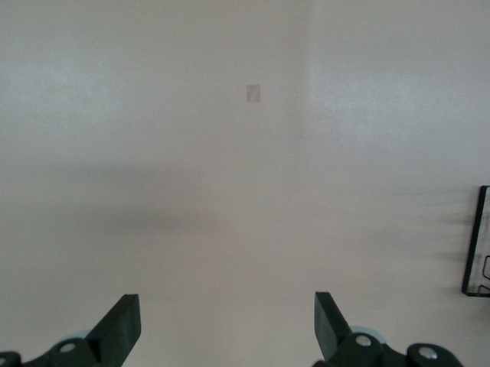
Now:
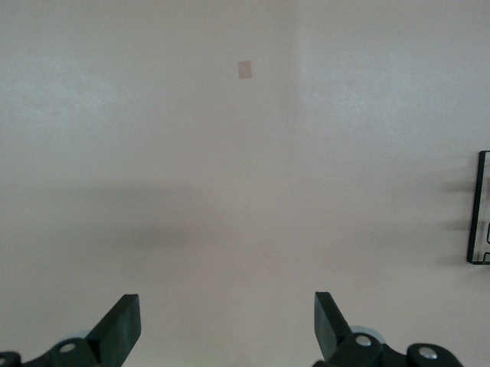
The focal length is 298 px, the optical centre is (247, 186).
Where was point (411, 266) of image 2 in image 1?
[406, 294]
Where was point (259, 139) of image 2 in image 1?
[264, 163]
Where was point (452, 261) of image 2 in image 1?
[447, 291]
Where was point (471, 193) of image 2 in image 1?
[470, 226]
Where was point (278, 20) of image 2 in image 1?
[289, 45]
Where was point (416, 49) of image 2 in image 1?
[424, 82]
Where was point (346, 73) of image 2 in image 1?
[354, 102]
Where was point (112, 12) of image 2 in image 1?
[123, 28]
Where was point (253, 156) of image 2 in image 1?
[257, 179]
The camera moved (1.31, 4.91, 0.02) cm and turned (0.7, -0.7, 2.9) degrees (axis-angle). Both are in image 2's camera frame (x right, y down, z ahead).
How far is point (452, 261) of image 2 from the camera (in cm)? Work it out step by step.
Same point in image 1: (447, 291)
Lens distortion: small
With the camera's turn undone = (447, 291) rotated by (-0.7, 0.7, -2.9) degrees = (458, 286)
Parallax in y = 286 - 261 = 25 px
Pixels from centre = 286 - 186 = 100 px
Depth = (focal length · move down - pixels from centre · move ahead) / parallax = (298 · 4.91 - 100 · 0.02) / 25 = (1463.18 - 2) / 25 = 1461.18 / 25 = 58.4 cm
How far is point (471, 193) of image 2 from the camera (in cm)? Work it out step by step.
Same point in image 1: (470, 226)
Lens distortion: small
With the camera's turn undone = (470, 226) rotated by (-0.7, 0.7, -2.9) degrees = (478, 219)
Parallax in y = 219 - 193 = 26 px
Pixels from centre = 219 - 186 = 33 px
Depth = (focal length · move down - pixels from centre · move ahead) / parallax = (298 · 4.91 - 33 · 0.02) / 26 = (1463.18 - 0.66) / 26 = 1462.52 / 26 = 56.3 cm
